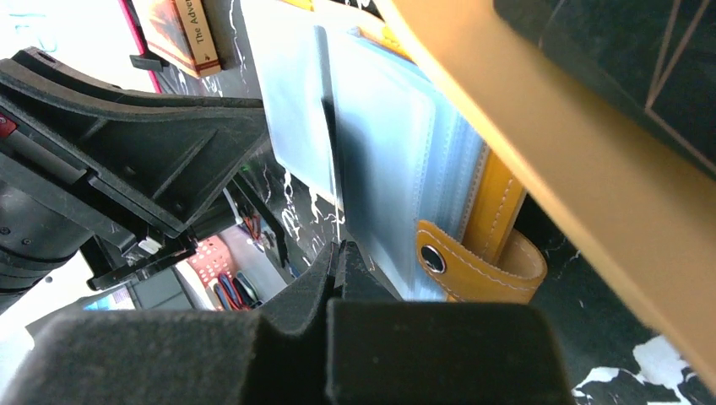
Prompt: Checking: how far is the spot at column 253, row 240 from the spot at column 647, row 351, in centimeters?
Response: 44.7cm

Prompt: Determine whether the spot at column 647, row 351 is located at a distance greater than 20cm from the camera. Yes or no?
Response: no

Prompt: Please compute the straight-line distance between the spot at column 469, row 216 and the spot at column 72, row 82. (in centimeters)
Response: 19.8cm

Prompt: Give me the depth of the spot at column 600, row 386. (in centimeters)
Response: 11.2cm

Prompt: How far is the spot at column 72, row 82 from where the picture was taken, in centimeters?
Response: 17.8cm

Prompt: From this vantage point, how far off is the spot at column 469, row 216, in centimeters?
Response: 10.9cm

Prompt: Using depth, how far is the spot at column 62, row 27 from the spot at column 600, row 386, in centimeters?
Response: 48.9cm

